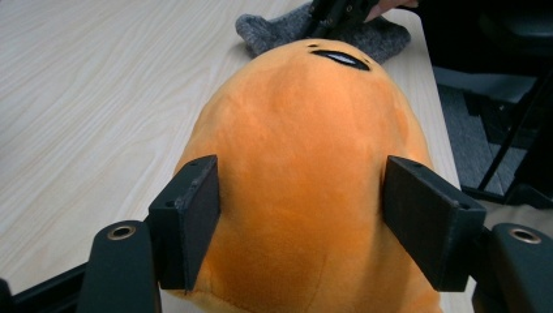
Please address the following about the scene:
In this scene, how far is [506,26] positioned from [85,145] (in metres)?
0.391

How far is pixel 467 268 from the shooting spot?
65 millimetres

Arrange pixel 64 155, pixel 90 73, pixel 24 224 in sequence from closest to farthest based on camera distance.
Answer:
pixel 24 224
pixel 64 155
pixel 90 73

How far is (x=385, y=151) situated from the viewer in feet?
0.313

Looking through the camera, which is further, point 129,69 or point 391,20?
point 391,20

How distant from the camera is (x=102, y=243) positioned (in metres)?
0.060

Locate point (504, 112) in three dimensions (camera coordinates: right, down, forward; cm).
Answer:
(101.5, -19.6, 125.2)

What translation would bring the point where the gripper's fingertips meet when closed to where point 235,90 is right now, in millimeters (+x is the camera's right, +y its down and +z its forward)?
(-26, -34, 0)

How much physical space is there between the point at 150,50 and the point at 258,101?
0.282 metres

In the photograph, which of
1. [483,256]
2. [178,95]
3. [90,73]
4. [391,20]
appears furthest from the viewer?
[391,20]

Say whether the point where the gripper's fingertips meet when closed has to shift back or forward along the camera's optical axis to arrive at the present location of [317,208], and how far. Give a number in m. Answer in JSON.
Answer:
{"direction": "back", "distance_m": 0.028}

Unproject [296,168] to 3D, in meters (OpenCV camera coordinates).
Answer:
(0.006, 0.004, 0.086)

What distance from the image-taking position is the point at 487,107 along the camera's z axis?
127.9 cm

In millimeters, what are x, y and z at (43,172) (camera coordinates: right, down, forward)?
(-172, 12, 207)

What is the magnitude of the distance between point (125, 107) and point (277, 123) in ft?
0.715

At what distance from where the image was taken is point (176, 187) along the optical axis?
0.243 ft

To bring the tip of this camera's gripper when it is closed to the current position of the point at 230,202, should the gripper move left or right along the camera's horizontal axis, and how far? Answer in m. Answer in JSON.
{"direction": "left", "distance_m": 0.025}

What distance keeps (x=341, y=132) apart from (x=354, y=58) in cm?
5.3

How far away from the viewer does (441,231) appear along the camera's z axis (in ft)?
0.218

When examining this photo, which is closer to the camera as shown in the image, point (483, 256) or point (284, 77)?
point (483, 256)

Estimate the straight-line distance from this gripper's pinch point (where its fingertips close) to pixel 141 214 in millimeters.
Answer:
127

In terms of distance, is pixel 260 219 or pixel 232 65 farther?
pixel 232 65

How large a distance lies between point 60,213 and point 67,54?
0.222 meters

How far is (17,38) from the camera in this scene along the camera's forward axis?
33.7cm

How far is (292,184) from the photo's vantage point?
8.7cm

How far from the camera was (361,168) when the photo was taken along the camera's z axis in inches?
3.46

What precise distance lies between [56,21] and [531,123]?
1.577 m
